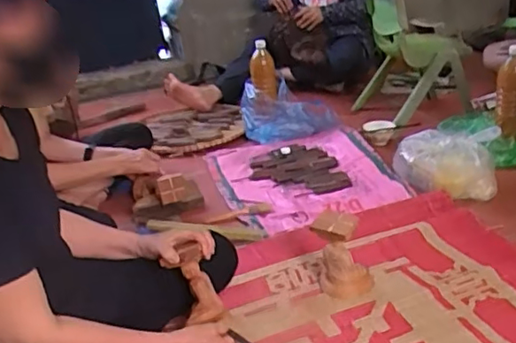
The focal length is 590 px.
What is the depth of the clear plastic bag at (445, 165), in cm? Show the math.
Edges: (392, 159), (496, 178)
True span ≈ 29.7 cm
Span in the image = √((496 − 392)² + (178 − 159)²) = 106 px
Distance = focal length × true span ÷ span in the image = 590 × 29.7 ÷ 106 = 165.3 cm
